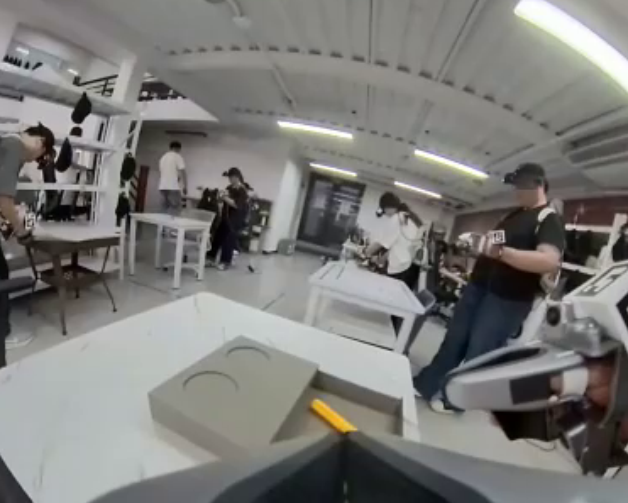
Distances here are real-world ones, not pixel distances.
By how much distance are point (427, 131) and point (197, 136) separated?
4.88 meters

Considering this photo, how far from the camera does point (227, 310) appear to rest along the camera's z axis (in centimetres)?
74.1

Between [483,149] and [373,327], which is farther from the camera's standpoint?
[483,149]

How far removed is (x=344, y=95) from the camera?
11.747 feet

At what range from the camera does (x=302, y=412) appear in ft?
1.21

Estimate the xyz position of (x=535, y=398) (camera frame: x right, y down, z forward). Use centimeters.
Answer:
(15.2, 9.3, 11.7)

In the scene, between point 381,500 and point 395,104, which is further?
point 395,104

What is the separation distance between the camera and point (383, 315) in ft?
5.33

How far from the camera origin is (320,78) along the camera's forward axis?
325.4 centimetres

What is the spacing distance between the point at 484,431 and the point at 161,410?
2.08 m

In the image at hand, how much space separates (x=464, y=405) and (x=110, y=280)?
11.128 feet

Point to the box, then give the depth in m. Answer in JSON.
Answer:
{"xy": [234, 393], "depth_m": 0.330}

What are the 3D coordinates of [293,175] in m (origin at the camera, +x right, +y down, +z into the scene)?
(-0.427, -1.600, 5.418)

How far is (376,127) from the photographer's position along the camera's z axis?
4398 millimetres

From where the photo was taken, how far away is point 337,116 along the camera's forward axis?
4.36 metres

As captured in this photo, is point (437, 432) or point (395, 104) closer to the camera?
point (437, 432)

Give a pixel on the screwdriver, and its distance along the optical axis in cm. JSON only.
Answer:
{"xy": [330, 417], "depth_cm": 35.3}

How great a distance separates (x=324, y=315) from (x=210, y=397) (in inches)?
43.87

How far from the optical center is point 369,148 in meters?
5.03
